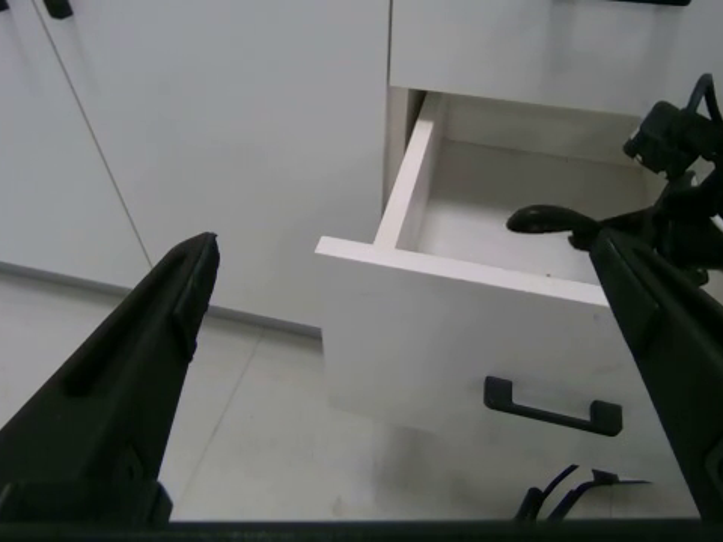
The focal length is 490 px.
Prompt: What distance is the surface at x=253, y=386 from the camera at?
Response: 83.2cm

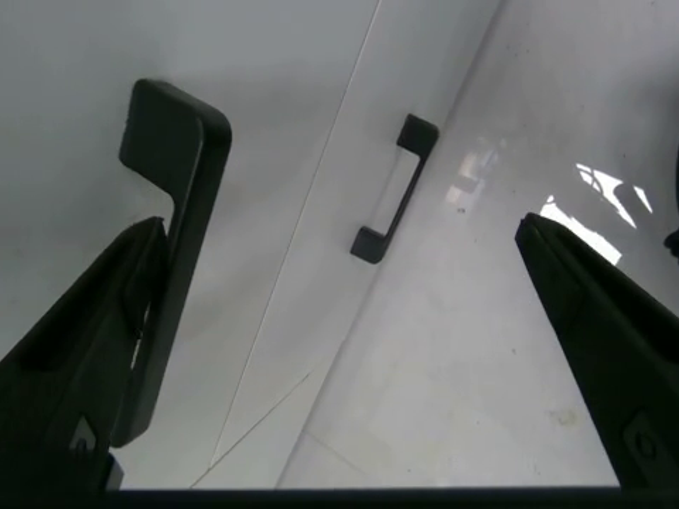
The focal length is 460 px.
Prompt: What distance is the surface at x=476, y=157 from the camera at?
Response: 48.3cm

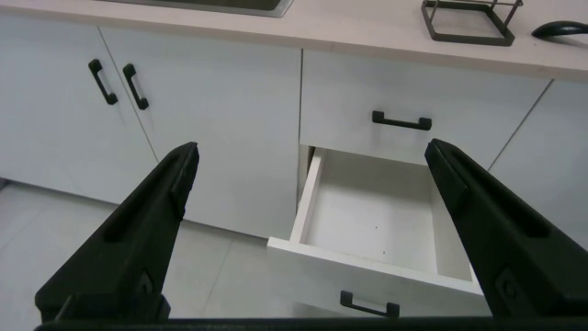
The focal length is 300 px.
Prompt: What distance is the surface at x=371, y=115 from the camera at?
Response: 54.1cm

